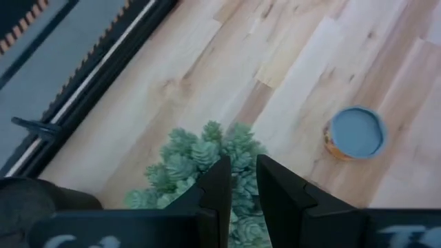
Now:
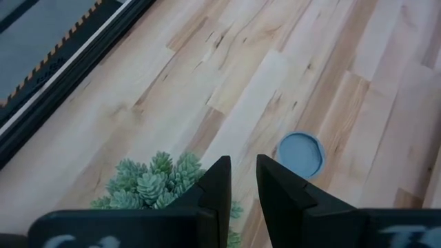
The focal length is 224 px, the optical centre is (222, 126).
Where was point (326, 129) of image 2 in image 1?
[389, 105]
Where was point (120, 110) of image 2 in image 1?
[168, 84]
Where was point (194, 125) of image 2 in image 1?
[241, 98]
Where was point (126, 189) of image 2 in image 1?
[181, 154]
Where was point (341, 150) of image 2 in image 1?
[406, 129]
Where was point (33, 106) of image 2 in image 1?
[93, 80]
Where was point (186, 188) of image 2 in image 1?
[238, 157]
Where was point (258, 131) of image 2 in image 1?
[308, 106]
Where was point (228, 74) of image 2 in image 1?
[277, 46]
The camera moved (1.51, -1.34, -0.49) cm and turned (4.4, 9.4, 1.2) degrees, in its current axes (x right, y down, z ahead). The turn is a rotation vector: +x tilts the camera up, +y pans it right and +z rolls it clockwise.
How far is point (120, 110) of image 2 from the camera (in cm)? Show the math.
Match in image 1: (168, 84)
Lens distortion: small
With the camera's turn undone = (168, 84) rotated by (-4.4, -9.4, -1.2) degrees = (127, 101)
Disparity in y = 101 - 110 = -9 px, too small to triangulate
Depth ≈ 33.9 cm
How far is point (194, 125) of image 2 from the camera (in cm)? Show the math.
Match in image 1: (241, 98)
Lens distortion: small
With the camera's turn undone = (241, 98) rotated by (-4.4, -9.4, -1.2) degrees = (204, 115)
Disparity in x = 204 - 194 = 10 px
Pixels from centre = 204 - 222 = -18 px
Depth = (focal length * move right - pixels from centre * move ahead) / disparity = (224 * 1.51 - (-18) * (-0.49)) / 10 = (338.24 - 8.82) / 10 = 329.42 / 10 = 32.9 cm
